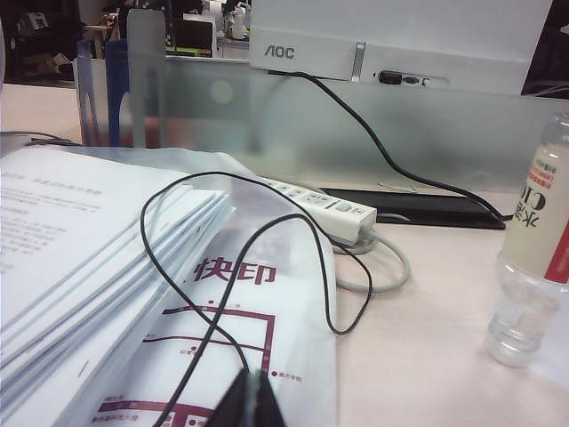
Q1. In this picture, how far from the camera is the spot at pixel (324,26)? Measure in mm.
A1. The distance from the camera to the spot at pixel (324,26) is 758 mm.

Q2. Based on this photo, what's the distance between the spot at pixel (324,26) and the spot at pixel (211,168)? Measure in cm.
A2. The distance separating the spot at pixel (324,26) and the spot at pixel (211,168) is roughly 44.5 cm.

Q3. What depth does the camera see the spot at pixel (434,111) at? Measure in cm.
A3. The camera sees the spot at pixel (434,111) at a depth of 64.1 cm.

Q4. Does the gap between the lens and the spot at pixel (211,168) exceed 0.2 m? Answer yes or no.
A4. Yes.

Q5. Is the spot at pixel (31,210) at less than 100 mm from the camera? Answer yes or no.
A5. No.

